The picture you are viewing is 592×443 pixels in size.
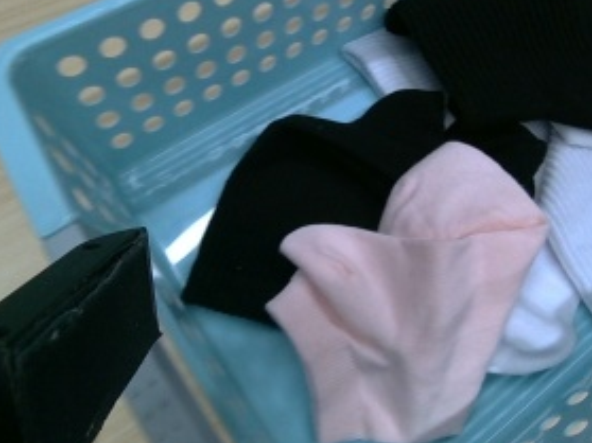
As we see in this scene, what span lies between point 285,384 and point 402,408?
48mm

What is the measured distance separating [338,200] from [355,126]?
0.116ft

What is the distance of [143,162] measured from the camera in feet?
0.72

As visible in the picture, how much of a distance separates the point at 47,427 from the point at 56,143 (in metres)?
0.12

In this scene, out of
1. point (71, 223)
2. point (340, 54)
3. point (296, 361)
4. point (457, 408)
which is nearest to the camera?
point (71, 223)

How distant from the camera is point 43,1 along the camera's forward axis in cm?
26.4

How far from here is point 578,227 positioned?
0.20 metres

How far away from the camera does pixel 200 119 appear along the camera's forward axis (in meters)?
0.22

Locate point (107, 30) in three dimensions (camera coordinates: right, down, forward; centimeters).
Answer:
(-6.3, -6.4, 16.0)

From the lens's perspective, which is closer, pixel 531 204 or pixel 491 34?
pixel 531 204

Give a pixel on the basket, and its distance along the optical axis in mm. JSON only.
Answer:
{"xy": [149, 83], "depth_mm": 189}

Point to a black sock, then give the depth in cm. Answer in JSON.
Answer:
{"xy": [310, 189], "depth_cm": 21.2}

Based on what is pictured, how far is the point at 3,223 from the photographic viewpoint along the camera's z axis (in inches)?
8.65

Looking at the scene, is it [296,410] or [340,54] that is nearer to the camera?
[296,410]

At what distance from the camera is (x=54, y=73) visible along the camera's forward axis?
6.34 inches

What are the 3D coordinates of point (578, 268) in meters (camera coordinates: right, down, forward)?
(0.128, 0.021, 0.197)

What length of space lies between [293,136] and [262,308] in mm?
77

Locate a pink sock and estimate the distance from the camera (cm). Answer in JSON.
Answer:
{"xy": [416, 295], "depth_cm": 17.2}

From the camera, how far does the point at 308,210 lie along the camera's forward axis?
20.9cm

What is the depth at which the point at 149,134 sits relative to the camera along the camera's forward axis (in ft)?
0.69
